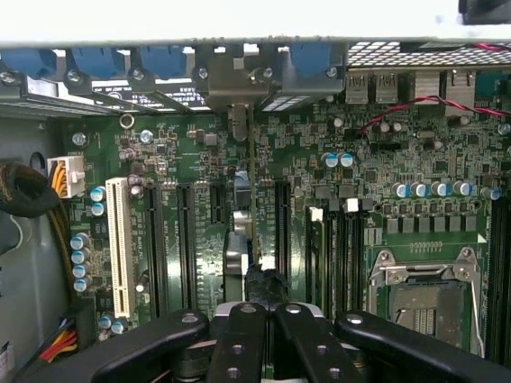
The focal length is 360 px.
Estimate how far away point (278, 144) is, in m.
0.224
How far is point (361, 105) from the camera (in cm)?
22.1
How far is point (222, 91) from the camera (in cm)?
11.3
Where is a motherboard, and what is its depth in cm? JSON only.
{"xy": [369, 216], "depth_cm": 22.6}
